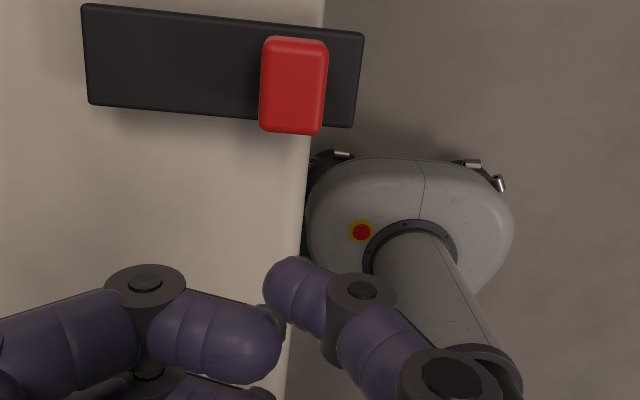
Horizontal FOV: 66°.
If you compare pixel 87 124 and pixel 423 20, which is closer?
pixel 87 124

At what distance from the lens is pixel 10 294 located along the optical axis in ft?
1.062

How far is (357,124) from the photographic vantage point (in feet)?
3.650

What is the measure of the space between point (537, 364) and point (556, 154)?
64.8cm

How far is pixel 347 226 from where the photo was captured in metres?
0.924

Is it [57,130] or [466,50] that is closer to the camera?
[57,130]

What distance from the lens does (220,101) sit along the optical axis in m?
0.256

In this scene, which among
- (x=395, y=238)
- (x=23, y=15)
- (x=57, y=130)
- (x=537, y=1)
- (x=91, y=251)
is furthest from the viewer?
(x=537, y=1)

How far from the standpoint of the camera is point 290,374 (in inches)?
55.10

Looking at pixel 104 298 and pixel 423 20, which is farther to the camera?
pixel 423 20

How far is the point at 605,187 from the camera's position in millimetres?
1208

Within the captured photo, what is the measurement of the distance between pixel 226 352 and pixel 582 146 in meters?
1.278

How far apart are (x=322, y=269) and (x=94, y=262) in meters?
0.273

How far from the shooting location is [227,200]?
304 mm

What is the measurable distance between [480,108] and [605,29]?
0.302 m

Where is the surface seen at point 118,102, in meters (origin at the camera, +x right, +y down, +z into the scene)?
(-0.104, -0.050, 0.254)

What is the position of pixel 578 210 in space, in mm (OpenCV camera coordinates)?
(648, 26, 1231)

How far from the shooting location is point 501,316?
4.440 ft

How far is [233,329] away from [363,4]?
1042 mm

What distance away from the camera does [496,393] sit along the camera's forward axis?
0.063m

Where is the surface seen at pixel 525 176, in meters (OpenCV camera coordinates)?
(0.496, -0.057, 1.186)

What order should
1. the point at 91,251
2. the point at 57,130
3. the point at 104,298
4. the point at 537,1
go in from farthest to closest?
the point at 537,1 > the point at 91,251 > the point at 57,130 > the point at 104,298

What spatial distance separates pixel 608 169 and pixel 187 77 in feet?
3.975
